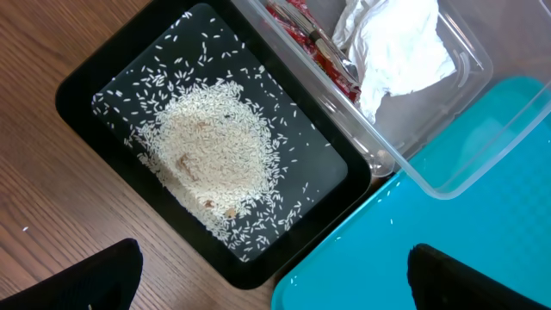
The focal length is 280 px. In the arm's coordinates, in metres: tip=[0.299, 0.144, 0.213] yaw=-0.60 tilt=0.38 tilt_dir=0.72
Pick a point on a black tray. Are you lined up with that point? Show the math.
Black tray: pixel (106, 65)
Where the gripper would land: (255, 169)
Error right in the image ≈ -0.147 m
Error up in the image ≈ 0.105 m
Image right, in the arm's axes = (cos(yaw), sin(yaw)) = (cos(-0.60), sin(-0.60)) = (0.825, -0.565)
Image up, in the arm's axes = (-sin(yaw), cos(yaw)) = (0.565, 0.825)
Move = error right × image right + error up × image up = -0.147 × (0.825, -0.565) + 0.105 × (0.565, 0.825) = (-0.062, 0.170) m
New position = tip + move = (0.299, 0.144) + (-0.062, 0.170) = (0.237, 0.314) m
Distance to move = √((-0.062)² + 0.170²) = 0.181 m
Lined up (within 0.02 m)? 0.181 ≥ 0.02, so no
